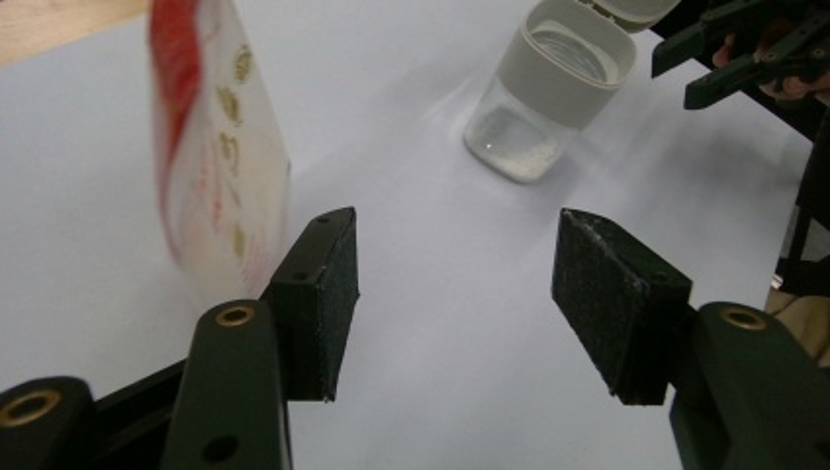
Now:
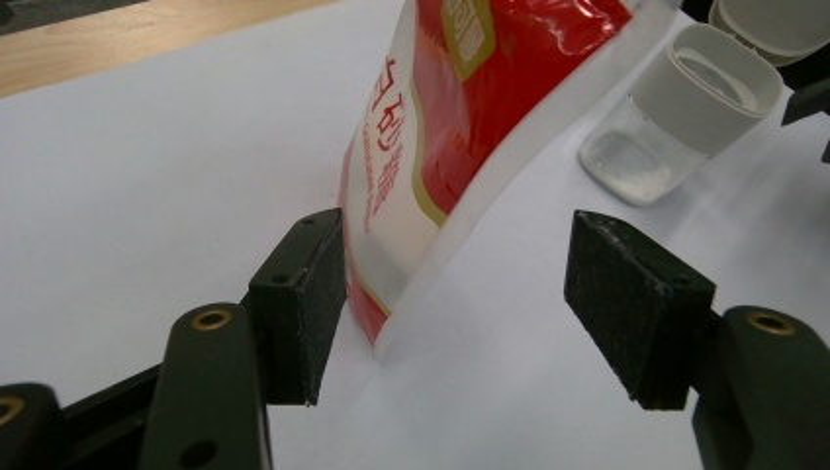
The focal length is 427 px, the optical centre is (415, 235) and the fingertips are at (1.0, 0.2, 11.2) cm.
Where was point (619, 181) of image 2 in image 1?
[504, 160]
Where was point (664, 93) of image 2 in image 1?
[528, 75]
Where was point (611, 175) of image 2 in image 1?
[496, 155]
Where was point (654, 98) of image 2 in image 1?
[520, 82]
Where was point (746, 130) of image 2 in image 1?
[608, 100]
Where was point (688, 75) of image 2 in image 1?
[547, 57]
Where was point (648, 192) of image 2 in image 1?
[533, 169]
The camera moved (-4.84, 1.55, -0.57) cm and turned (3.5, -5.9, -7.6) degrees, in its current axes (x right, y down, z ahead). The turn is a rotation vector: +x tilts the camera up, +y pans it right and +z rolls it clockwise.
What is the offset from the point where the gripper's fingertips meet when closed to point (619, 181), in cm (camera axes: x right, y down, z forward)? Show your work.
Same point in image 1: (504, 160)
Lens distortion: small
Without the rotation = (504, 160) rotated by (-3.5, 5.9, 7.6) degrees = (558, 200)
Shift in x = 558 - 619 = -61 px
Pixels from centre = 558 - 415 = 143 px
Depth = (focal length × move right - pixels from centre × move ahead) / shift = (427 × (-4.84) - 143 × (-0.57)) / (-61) = (-2066.68 - (-81.51)) / (-61) = -1985.17 / (-61) = 32.5 cm
Right of the camera = (x - centre x) × depth / focal length = (619 - 415) × 32.5 / 427 = 15.5 cm
Down from the camera = (y - centre y) × depth / focal length = (181 - 235) × 32.5 / 427 = -4.1 cm
From the fingertips = (right, down, depth) - fingertips = (15.5, -4.1, 32.5) - (1.0, 0.2, 11.2) = (14.5, -4.3, 21.3) cm
Between the fingers? no
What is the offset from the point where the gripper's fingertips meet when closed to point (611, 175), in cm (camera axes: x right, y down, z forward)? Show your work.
Same point in image 1: (496, 155)
Lens distortion: small
Without the rotation = (496, 155) rotated by (-3.5, 5.9, 7.6) degrees = (550, 194)
Shift in x = 550 - 611 = -61 px
Pixels from centre = 550 - 415 = 135 px
Depth = (focal length × move right - pixels from centre × move ahead) / shift = (427 × (-4.84) - 135 × (-0.57)) / (-61) = (-2066.68 - (-76.95)) / (-61) = -1989.73 / (-61) = 32.6 cm
Right of the camera = (x - centre x) × depth / focal length = (611 - 415) × 32.6 / 427 = 15.0 cm
Down from the camera = (y - centre y) × depth / focal length = (175 - 235) × 32.6 / 427 = -4.6 cm
From the fingertips = (right, down, depth) - fingertips = (15.0, -4.6, 32.6) - (1.0, 0.2, 11.2) = (14.0, -4.8, 21.4) cm
Between the fingers? no
